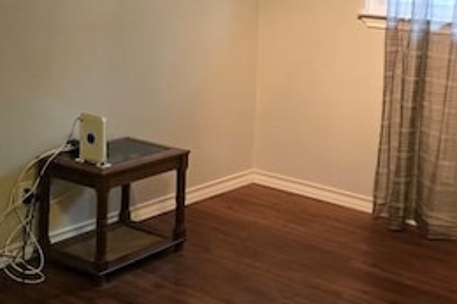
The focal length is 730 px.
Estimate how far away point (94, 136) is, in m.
3.178
